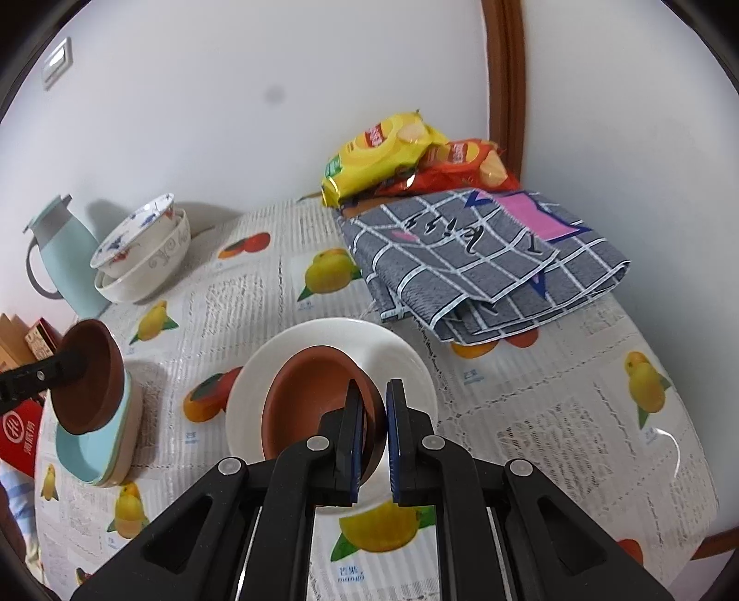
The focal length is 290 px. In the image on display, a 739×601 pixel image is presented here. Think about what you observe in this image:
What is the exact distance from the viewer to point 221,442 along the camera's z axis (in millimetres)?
192

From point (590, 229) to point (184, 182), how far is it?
2.009ft

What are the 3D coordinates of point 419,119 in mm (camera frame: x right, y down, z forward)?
(58, -258, 309)

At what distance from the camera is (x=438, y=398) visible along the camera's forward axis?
0.663 feet

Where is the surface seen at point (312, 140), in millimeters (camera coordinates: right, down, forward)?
(-106, -295, 408)

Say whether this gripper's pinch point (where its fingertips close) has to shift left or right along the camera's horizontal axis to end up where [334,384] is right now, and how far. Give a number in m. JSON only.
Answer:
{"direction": "left", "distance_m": 0.019}

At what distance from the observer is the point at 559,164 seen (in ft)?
1.211

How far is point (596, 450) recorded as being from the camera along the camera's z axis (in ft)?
0.475

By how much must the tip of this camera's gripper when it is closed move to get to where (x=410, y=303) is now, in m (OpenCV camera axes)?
(0.023, -0.045, 0.065)

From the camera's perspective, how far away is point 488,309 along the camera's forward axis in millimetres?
218

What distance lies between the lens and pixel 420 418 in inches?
3.82

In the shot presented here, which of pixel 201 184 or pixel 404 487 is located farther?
pixel 201 184

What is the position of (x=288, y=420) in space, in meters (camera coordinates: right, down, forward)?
(-0.038, 0.046, 0.116)

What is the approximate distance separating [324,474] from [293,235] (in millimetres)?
353

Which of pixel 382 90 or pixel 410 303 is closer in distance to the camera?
pixel 410 303

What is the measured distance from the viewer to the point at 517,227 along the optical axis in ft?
0.868

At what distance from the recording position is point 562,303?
8.58 inches

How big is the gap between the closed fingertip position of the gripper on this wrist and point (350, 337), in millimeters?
62

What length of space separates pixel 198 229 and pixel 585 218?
0.694 metres

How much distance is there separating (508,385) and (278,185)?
18.38 inches

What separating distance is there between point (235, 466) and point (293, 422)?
53 mm

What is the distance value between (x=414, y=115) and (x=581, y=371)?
36.7 centimetres

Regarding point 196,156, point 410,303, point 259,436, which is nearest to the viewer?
point 259,436

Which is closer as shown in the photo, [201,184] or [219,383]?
[219,383]

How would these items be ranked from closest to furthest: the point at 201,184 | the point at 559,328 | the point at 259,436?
the point at 259,436 → the point at 559,328 → the point at 201,184

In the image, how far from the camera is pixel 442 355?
22.3 centimetres

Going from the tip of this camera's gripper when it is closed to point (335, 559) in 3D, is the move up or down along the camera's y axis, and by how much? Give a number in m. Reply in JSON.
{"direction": "down", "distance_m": 0.120}
